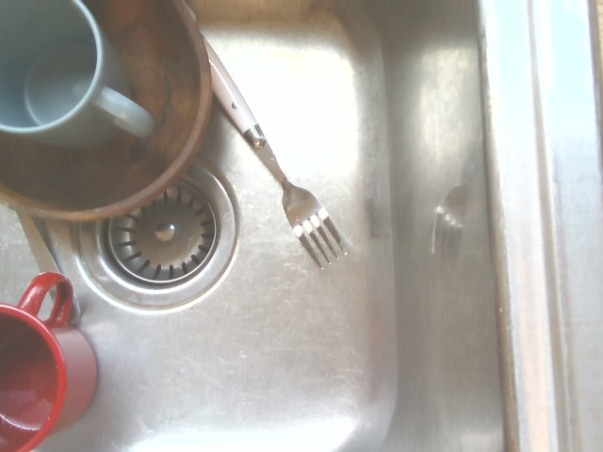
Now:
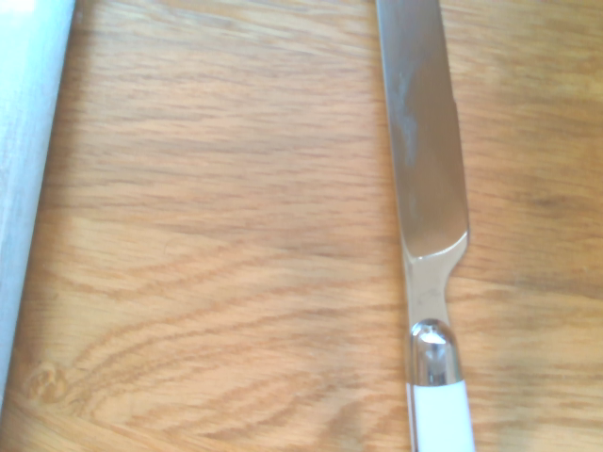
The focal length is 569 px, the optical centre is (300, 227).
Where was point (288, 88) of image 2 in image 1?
out of view
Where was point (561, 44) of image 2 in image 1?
out of view
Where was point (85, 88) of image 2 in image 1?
out of view
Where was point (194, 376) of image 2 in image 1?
out of view
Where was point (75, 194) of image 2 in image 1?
out of view
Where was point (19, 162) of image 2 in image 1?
out of view
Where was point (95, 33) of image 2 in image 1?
out of view
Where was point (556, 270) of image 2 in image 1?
out of view
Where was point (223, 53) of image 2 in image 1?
out of view
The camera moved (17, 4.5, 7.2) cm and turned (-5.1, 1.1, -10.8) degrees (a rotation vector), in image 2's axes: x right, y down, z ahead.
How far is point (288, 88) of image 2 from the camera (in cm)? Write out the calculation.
In image 1: out of view, so can't triangulate
Depth by eye ≈ 13.9 cm
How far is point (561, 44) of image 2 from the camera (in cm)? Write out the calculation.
In image 1: out of view, so can't triangulate
Depth by eye ≈ 14.0 cm
